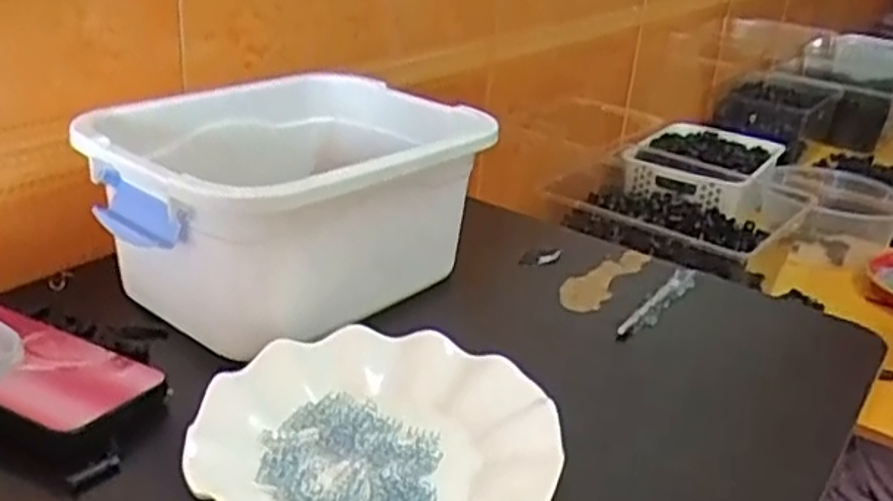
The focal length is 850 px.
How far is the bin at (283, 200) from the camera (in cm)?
59.4
